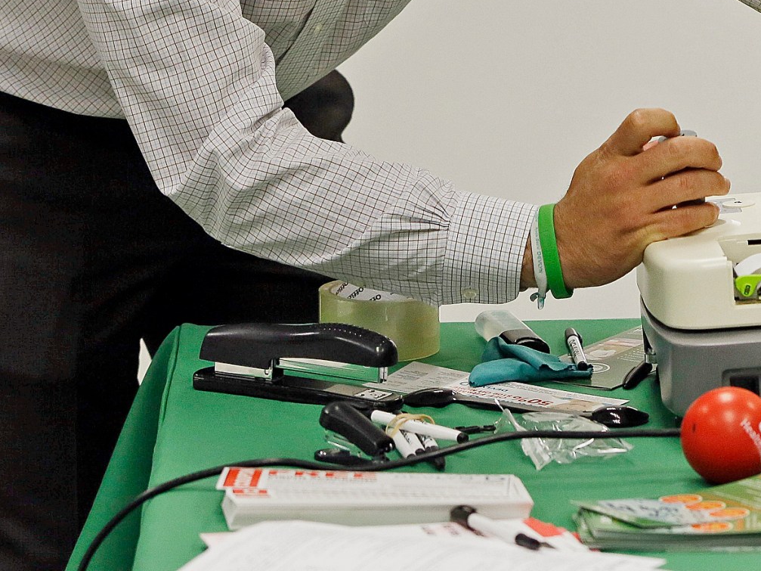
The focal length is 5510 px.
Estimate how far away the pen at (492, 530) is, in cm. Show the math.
Edges: (449, 512), (547, 544)
Real size across the view ≈ 7.1 cm
Apparent size = sqrt((547 - 449)^2 + (544 - 512)^2) = 103 px
Depth = focal length * real size / apparent size = 5510 * 7.1 / 103 = 379.8 cm
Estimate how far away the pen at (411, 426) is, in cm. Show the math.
Edges: (373, 423), (462, 432)
Real size across the view ≈ 6.4 cm
Apparent size = sqrt((462 - 373)^2 + (432 - 423)^2) = 89 px
Depth = focal length * real size / apparent size = 5510 * 6.4 / 89 = 396.2 cm
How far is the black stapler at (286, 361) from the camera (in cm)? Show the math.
Edges: (199, 354), (395, 363)
Real size across the view ≈ 14.5 cm
Apparent size = sqrt((395 - 199)^2 + (363 - 354)^2) = 196 px
Depth = focal length * real size / apparent size = 5510 * 14.5 / 196 = 407.6 cm
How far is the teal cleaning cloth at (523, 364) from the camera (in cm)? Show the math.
Edges: (469, 374), (592, 367)
Real size across the view ≈ 9.2 cm
Apparent size = sqrt((592 - 469)^2 + (374 - 367)^2) = 123 px
Depth = focal length * real size / apparent size = 5510 * 9.2 / 123 = 412.1 cm
